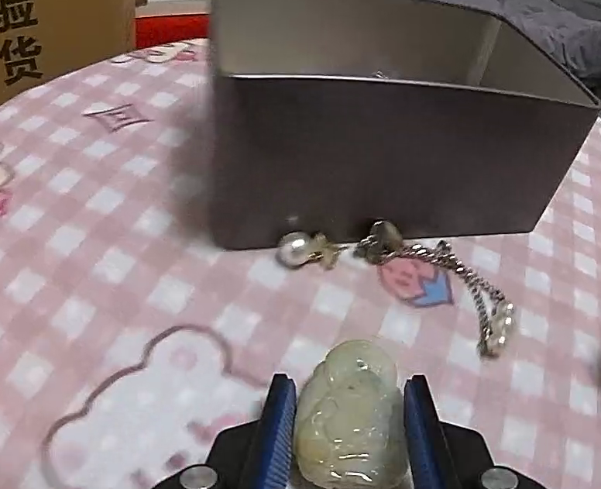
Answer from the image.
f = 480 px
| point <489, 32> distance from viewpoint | 8.4 in |
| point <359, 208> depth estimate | 6.6 in |
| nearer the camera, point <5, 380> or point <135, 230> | Point <5, 380> |
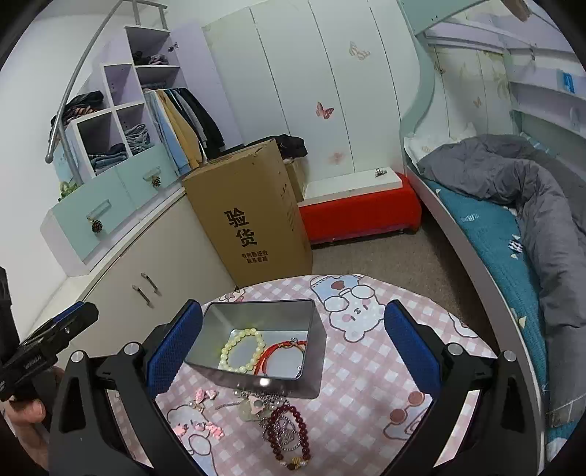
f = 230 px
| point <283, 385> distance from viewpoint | 7.1 in |
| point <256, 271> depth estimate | 49.8 in |
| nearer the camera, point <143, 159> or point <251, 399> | Point <251, 399> |
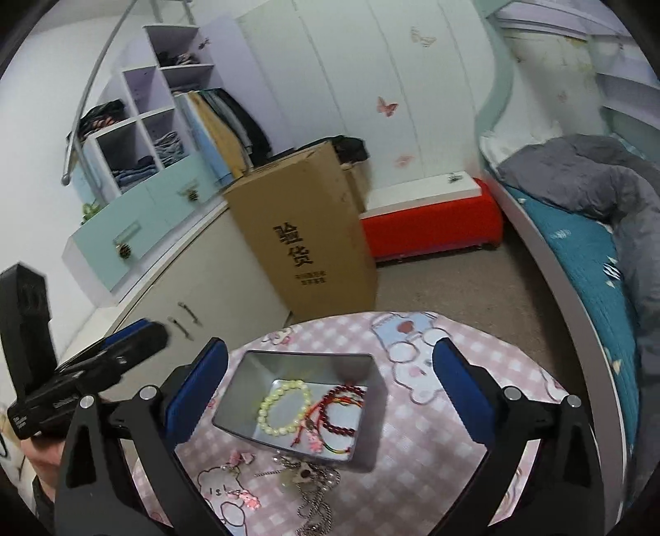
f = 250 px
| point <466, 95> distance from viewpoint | 41.0 in |
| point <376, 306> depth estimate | 51.6 in |
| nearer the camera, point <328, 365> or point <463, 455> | Point <463, 455> |
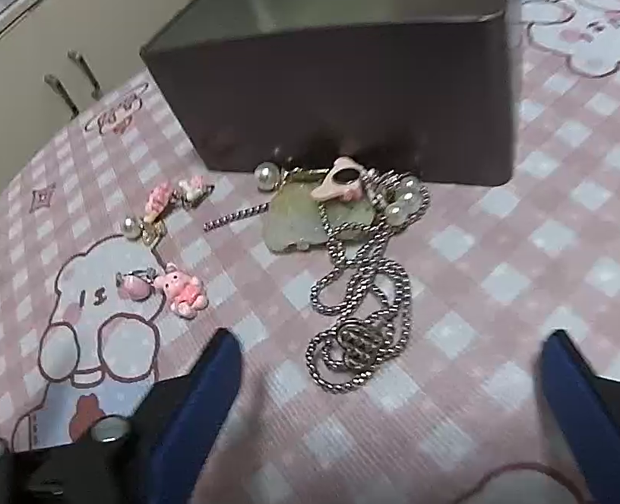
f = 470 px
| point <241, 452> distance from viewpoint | 5.3 in |
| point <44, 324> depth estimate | 7.7 in |
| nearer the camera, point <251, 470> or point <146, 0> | Point <251, 470> |
